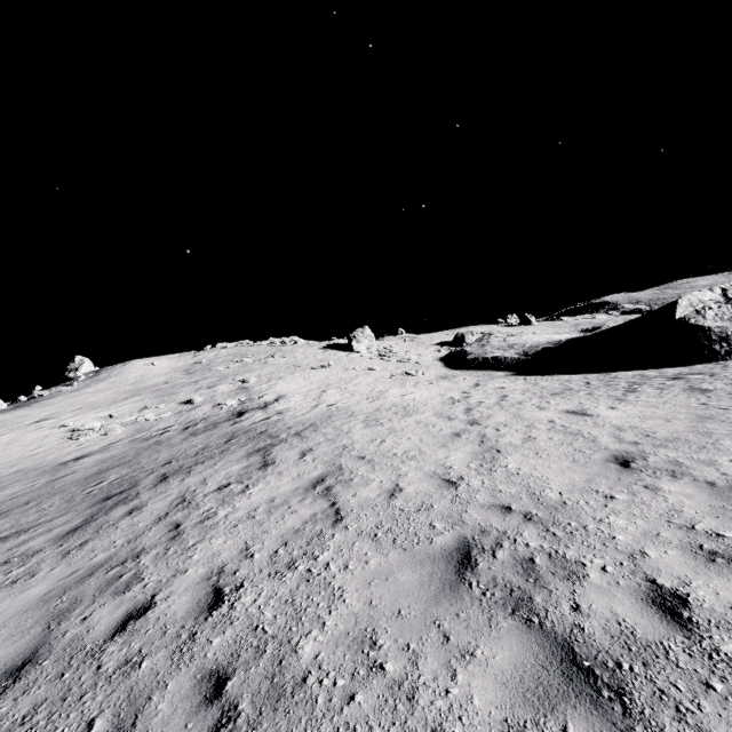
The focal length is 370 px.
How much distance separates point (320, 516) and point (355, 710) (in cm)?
353

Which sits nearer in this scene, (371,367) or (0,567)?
(0,567)

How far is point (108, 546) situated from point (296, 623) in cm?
485

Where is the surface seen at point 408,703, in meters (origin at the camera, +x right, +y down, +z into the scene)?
(0.33, 2.58, 2.80)

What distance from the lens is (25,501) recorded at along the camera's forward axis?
34.7ft

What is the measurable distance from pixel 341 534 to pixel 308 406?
1394cm

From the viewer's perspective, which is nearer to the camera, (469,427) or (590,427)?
(590,427)

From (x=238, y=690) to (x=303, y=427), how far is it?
10.5m

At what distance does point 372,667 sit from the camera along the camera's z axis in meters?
3.19

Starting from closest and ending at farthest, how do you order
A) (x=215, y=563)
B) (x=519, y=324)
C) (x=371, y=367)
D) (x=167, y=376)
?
1. (x=215, y=563)
2. (x=371, y=367)
3. (x=167, y=376)
4. (x=519, y=324)

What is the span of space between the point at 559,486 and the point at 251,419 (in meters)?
14.7

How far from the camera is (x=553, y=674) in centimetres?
281

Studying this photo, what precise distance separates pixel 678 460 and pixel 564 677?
17.5 ft

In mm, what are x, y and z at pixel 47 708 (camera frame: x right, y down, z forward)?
(-3060, 3290, 3516)

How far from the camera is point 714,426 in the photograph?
786cm

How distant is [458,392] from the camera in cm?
1964

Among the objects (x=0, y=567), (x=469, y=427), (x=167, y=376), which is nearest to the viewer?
(x=0, y=567)

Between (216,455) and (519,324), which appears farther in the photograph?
(519,324)

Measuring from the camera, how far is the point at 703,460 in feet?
20.2

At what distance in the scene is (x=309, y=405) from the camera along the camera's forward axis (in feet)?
64.6

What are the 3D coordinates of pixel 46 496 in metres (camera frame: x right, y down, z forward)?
(-9.27, 3.80, 10.61)

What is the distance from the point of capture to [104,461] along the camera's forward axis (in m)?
14.1

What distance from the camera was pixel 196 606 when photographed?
4492 millimetres
